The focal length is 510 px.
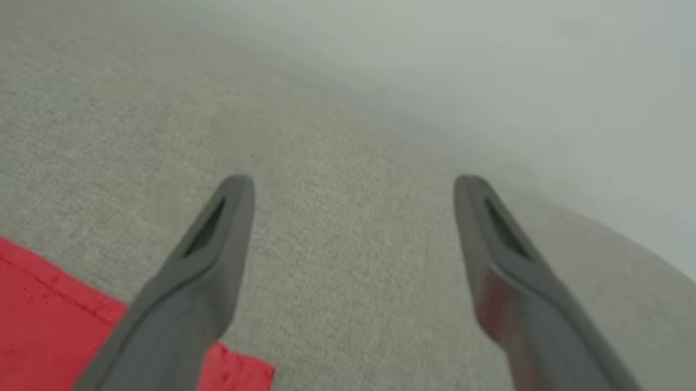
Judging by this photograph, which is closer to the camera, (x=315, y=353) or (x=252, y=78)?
(x=315, y=353)

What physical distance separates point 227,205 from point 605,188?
550mm

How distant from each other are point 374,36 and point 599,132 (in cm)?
25.3

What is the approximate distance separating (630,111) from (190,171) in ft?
1.375

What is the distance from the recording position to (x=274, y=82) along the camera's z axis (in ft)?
1.263

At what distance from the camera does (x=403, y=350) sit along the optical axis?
0.882ft

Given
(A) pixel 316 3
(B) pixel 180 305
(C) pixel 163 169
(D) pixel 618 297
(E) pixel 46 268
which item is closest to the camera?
(B) pixel 180 305

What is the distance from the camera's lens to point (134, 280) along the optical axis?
9.75 inches

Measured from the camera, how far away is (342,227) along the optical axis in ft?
1.005

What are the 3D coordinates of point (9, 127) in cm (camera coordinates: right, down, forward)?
(-19.3, -3.9, 28.1)

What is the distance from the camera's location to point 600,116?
1.636 feet

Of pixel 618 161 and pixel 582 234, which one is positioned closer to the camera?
pixel 582 234

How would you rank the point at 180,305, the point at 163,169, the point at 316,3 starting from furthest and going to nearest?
the point at 316,3
the point at 163,169
the point at 180,305

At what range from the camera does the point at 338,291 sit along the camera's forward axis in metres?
0.278

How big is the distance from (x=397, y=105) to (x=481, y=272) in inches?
19.67

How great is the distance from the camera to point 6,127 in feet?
0.920

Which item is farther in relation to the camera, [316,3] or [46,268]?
[316,3]

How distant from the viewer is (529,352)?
0.244ft

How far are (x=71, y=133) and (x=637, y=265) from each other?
40.0 cm

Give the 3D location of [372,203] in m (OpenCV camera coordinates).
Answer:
(0.015, 0.004, 0.327)

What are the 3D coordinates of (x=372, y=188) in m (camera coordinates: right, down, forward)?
(0.016, -0.006, 0.336)

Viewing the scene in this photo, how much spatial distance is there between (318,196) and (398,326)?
0.093m

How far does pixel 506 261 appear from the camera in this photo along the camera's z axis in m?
0.085
